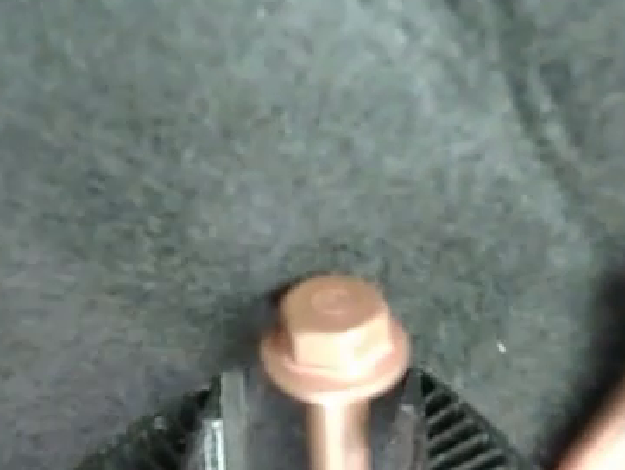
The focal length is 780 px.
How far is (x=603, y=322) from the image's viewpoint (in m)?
0.115

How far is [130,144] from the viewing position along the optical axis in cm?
10.8

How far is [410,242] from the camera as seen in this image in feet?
0.368

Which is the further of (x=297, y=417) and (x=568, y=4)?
(x=297, y=417)

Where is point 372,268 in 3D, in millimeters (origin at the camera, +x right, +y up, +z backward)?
(9, -5, -114)

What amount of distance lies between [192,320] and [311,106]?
3.8 cm

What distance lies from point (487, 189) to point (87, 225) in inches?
2.25

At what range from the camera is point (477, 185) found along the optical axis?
0.354 feet

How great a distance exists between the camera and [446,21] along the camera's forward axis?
0.100 metres

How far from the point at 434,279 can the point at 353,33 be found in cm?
3.7

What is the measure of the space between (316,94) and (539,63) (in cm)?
2.8

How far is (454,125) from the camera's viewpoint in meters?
0.105

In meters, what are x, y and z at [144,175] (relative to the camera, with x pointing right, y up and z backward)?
(-0.023, 0.008, -0.110)

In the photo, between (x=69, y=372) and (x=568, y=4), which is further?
(x=69, y=372)

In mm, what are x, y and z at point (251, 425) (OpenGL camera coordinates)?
(-10, -31, -127)

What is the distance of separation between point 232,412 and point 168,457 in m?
0.015

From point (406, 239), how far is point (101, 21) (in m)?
0.050

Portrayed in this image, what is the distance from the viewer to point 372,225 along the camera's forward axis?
0.111 m

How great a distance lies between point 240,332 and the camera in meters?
0.120

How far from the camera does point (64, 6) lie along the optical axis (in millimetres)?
101
